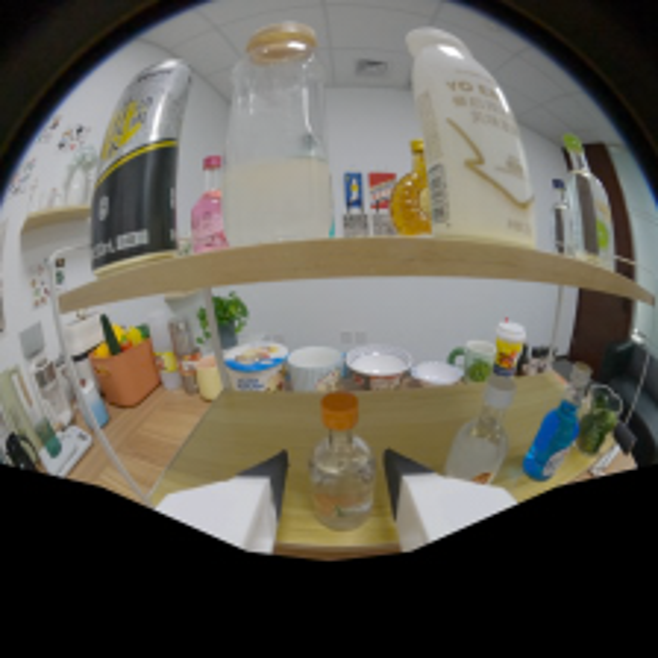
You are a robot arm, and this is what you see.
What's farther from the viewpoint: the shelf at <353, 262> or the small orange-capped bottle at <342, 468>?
Probably the small orange-capped bottle.
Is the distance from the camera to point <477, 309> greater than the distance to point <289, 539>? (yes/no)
yes
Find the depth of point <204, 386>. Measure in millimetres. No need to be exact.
Its depth is about 543 mm.
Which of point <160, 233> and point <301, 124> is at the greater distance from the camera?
I'd go with point <160, 233>.
